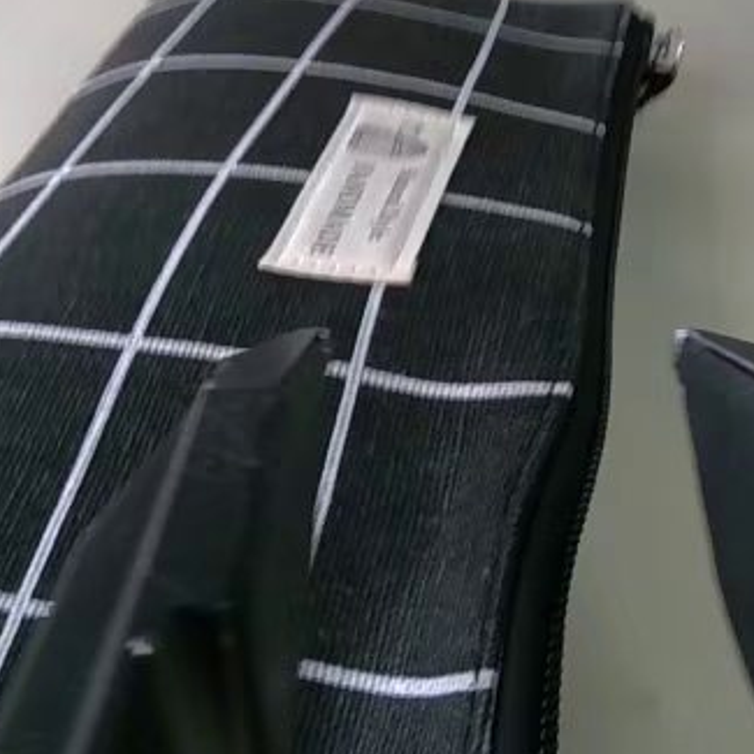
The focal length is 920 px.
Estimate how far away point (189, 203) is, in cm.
16.8
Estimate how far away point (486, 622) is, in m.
0.123
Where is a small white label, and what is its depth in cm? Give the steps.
Position in the image: (360, 216)
Edges: (311, 171), (430, 219)
Apparent size = √((430 − 311)² + (219 − 171)²) = 128 px
Actual size ≈ 2.5 cm
Distance from the camera = focal length × actual size / apparent size = 920 × 2.5 / 128 = 18.0 cm
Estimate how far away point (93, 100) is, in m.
0.197
